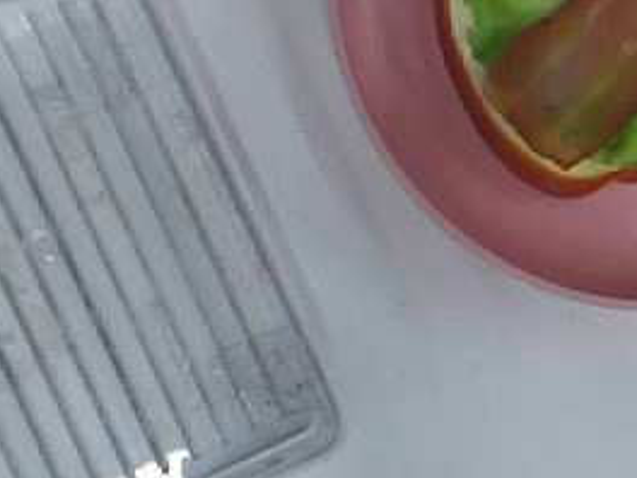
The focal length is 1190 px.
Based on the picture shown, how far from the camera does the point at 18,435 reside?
40.4cm

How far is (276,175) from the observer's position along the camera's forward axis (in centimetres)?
41.4

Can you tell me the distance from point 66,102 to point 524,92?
0.15 meters

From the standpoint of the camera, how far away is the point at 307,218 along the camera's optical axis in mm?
413

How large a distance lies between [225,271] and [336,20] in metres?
0.09

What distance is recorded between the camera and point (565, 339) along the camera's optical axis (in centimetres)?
41.0

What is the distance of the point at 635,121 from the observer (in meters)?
0.39

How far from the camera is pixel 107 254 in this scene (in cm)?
41.1

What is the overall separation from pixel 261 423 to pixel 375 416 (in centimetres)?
3.9

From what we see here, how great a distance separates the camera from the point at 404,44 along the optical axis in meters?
0.41

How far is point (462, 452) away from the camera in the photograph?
40.6 cm

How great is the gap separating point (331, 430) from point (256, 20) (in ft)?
0.47

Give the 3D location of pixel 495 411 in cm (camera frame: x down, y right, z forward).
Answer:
(6.0, 6.1, 40.7)

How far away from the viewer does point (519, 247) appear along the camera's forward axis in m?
0.40

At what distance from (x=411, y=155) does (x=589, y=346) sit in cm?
9.2

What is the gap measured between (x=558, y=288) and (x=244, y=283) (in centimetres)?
10.6

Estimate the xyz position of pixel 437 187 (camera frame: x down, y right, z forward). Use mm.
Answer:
(-18, 40, 400)

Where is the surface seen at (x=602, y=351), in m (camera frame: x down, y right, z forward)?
(0.039, 0.099, 0.410)
